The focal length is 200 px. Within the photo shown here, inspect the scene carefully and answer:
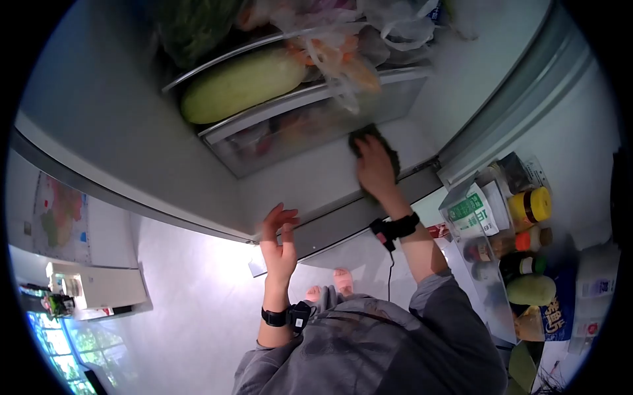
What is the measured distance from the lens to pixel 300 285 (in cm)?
121.7

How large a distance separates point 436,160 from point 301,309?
0.485m

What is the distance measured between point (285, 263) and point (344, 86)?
11.17 inches

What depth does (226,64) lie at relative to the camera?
0.188 metres

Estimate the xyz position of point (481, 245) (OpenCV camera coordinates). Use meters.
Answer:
(0.308, 0.088, 0.276)

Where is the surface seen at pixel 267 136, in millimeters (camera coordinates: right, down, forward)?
(-93, -119, 375)

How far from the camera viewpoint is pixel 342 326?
0.320 metres

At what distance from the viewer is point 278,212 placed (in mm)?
320

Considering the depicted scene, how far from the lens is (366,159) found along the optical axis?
1.284ft

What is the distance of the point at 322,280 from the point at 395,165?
1.031 meters

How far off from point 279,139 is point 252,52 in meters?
0.217

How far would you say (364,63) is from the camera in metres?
0.192

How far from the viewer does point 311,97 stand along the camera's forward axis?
28.2cm

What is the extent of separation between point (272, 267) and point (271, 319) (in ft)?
0.367

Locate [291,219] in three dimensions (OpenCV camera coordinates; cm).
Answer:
(-4.2, 3.7, 34.5)

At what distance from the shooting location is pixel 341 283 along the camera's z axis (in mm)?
1167

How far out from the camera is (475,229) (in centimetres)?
28.0
